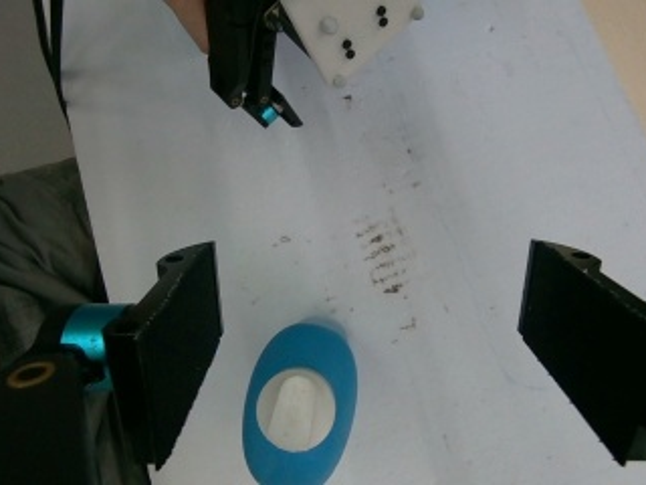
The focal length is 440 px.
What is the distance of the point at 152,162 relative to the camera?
1.326 feet

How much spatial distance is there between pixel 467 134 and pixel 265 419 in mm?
319

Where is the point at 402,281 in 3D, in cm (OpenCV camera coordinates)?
(6.8, 3.4, 37.6)

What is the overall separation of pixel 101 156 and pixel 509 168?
1.227 feet

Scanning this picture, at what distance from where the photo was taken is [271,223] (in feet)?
1.277

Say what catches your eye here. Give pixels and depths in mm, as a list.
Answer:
- bottle [301, 405]: 171 mm

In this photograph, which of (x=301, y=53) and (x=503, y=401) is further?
(x=301, y=53)

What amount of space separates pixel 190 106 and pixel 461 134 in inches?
9.95

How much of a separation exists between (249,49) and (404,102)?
0.204 meters

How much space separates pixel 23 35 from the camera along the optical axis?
1192mm

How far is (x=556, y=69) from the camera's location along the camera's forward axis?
0.408 metres

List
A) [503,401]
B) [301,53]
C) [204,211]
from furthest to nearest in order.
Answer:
[301,53], [204,211], [503,401]

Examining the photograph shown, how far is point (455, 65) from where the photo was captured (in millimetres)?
412

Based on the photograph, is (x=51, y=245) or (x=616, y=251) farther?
(x=51, y=245)

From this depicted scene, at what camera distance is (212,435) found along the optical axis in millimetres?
360

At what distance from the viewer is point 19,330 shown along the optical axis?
15.50 inches

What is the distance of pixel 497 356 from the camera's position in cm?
36.3

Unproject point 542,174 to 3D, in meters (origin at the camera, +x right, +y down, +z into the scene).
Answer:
(0.196, -0.060, 0.390)
